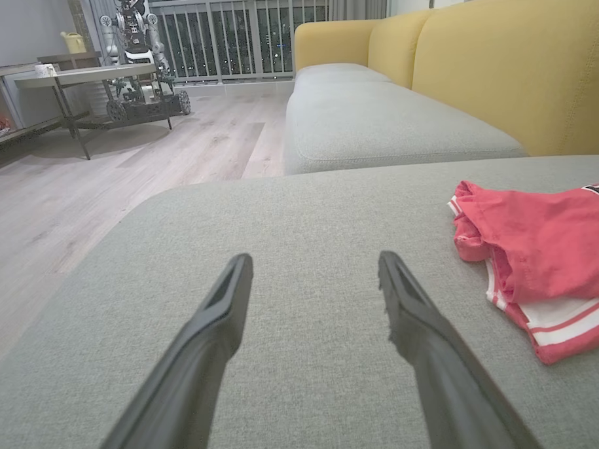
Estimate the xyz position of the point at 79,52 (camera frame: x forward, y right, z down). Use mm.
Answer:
(2645, -1792, -1408)

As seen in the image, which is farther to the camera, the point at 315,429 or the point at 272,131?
the point at 272,131

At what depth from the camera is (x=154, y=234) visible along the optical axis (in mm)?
388

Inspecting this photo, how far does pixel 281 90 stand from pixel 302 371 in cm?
391.6

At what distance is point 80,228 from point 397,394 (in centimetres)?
133.4

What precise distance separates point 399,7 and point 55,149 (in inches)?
117.15

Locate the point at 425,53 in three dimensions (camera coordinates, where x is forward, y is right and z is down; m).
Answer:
(1.427, 0.568, -0.775)

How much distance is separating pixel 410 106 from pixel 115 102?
262.4cm

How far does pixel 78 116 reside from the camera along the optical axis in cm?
286.4

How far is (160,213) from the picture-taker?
444 mm

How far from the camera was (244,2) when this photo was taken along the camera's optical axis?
3531mm

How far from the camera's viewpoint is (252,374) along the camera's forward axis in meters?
0.216

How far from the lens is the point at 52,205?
1390 millimetres

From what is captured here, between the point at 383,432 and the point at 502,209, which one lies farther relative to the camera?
the point at 502,209

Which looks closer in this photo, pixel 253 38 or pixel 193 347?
pixel 193 347

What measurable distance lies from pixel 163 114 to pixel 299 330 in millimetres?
2787

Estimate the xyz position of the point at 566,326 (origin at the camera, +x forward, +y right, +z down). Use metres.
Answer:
(0.212, 0.191, 0.073)

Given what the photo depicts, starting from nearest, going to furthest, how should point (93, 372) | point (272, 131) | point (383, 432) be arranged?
point (383, 432) → point (93, 372) → point (272, 131)

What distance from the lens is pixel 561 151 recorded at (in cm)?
68.5

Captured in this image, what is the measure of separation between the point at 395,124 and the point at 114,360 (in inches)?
29.88

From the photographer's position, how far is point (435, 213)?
1.169 feet

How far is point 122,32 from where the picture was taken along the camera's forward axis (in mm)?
2487

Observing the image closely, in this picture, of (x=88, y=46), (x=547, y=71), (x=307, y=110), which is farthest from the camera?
(x=88, y=46)
